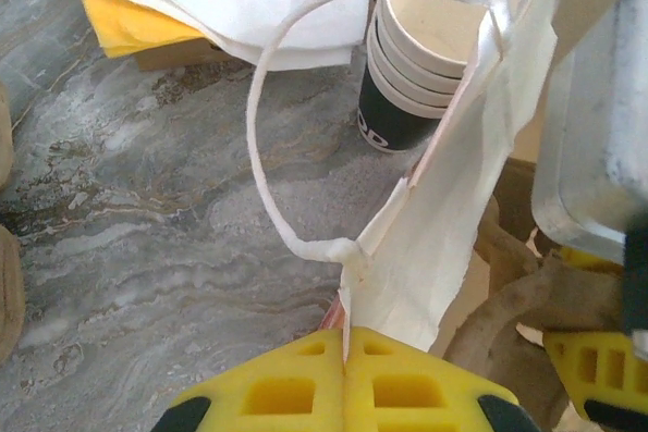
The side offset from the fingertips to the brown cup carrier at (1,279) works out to 8 in left.
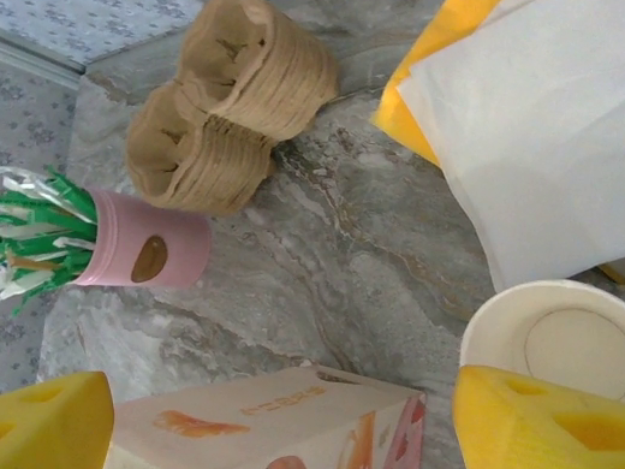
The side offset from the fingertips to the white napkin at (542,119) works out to 8 in right.
